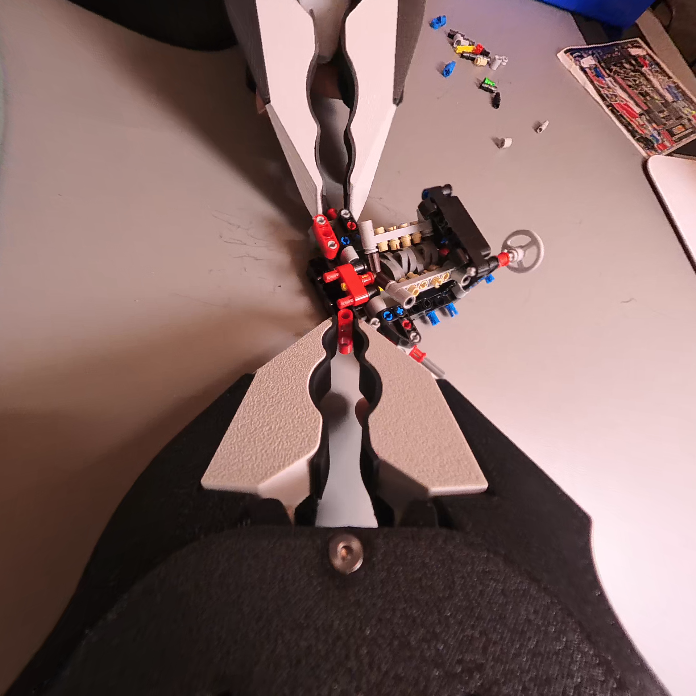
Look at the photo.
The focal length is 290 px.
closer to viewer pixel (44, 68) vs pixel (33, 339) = Pixel (33, 339).
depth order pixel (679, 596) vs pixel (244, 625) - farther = Pixel (679, 596).
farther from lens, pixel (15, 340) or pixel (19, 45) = Pixel (19, 45).
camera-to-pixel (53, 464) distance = 122mm.
